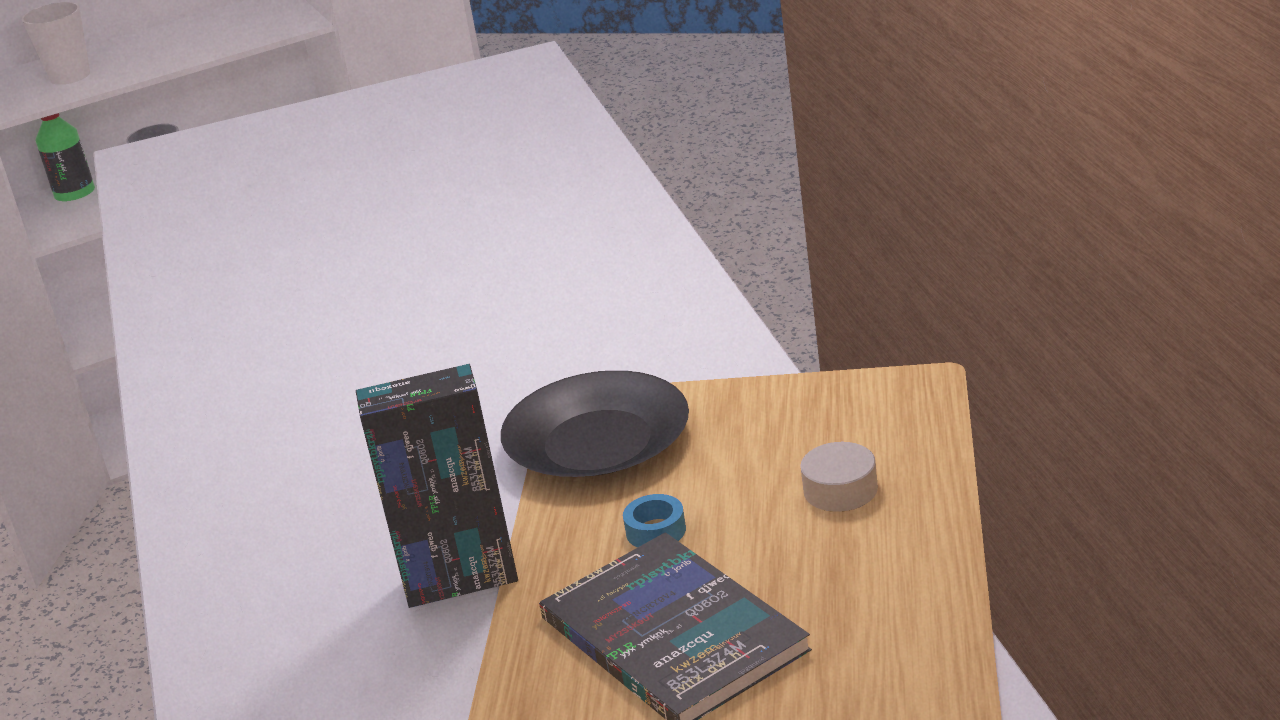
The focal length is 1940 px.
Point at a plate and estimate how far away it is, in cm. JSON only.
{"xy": [594, 423], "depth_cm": 167.4}
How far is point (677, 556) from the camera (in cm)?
147.8
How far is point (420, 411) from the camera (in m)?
1.410
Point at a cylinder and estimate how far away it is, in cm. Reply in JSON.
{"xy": [839, 476], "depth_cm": 151.6}
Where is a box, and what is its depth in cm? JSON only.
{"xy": [437, 484], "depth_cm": 144.4}
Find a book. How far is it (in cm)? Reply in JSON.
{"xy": [674, 629], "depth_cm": 140.4}
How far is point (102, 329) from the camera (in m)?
3.273
